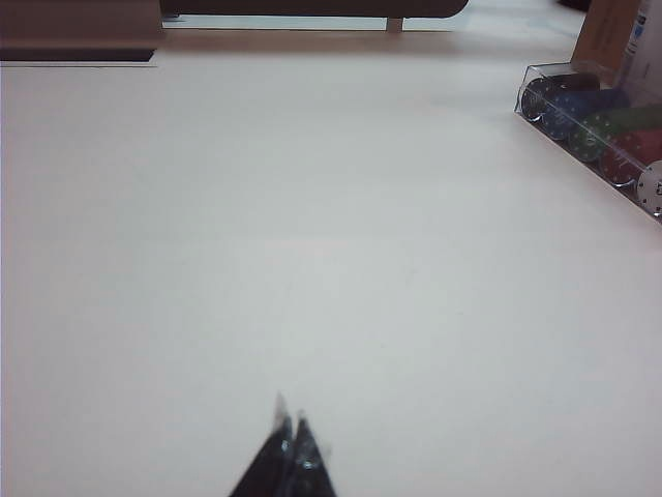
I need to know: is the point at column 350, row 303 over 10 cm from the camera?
yes
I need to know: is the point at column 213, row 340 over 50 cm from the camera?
no
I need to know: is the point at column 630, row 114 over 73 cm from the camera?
no
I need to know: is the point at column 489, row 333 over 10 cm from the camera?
yes
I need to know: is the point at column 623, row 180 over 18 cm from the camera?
yes
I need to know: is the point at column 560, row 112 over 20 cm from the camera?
yes
